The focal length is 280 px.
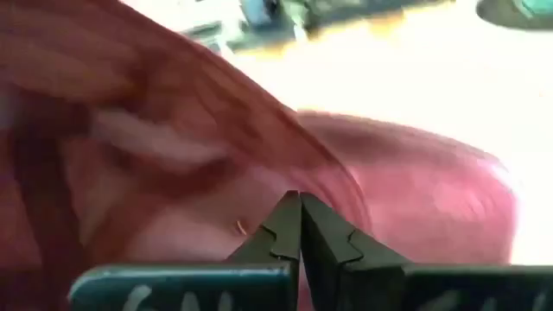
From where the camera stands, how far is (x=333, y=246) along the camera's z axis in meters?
0.066

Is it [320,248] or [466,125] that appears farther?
[466,125]

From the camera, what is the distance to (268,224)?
0.248 feet

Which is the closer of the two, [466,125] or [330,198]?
[330,198]

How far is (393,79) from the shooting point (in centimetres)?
27.6

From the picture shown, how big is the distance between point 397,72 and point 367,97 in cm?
4.2

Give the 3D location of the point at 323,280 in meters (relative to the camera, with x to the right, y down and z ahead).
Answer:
(0.012, 0.032, 0.074)

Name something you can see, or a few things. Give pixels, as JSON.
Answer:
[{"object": "hat", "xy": [333, 187]}]

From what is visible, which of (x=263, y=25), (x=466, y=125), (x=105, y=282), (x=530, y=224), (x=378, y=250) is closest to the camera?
(x=105, y=282)

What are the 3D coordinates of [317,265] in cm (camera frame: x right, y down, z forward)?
(1.1, 3.0, 7.9)

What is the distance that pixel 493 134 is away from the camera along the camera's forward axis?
8.19 inches

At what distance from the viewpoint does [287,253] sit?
6.1 centimetres

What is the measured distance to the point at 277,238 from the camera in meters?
0.068

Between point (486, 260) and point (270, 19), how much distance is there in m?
0.348

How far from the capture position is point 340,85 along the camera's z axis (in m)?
0.292

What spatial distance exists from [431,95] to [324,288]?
9.20 inches

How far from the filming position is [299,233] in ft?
0.238

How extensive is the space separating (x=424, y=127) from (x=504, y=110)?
0.059 meters
